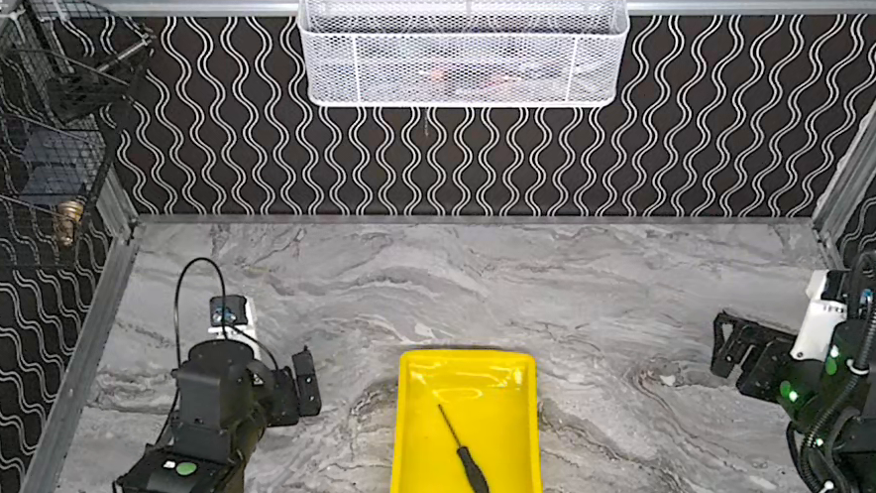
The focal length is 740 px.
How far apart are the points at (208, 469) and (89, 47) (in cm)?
69.9
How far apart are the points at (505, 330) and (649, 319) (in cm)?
21.7
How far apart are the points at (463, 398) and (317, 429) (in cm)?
20.3
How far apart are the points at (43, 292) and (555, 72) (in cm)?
76.5
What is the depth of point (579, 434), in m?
0.98
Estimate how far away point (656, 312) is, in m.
1.11
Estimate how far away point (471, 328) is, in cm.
109.5
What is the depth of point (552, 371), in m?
1.05
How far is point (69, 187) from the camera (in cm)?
85.9
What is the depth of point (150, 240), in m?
1.22
